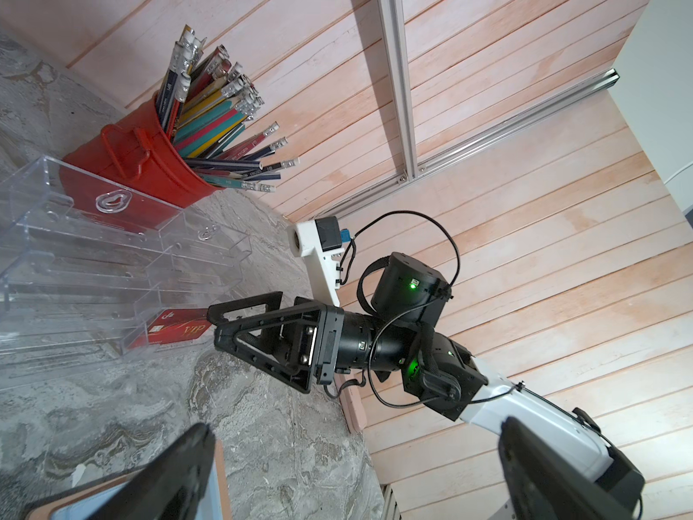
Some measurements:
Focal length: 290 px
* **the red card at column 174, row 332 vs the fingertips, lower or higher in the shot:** higher
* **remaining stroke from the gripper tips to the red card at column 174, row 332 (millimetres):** 184
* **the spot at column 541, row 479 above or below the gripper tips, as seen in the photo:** below
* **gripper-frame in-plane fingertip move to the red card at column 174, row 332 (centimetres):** 18.3 to the left, then 10.3 down
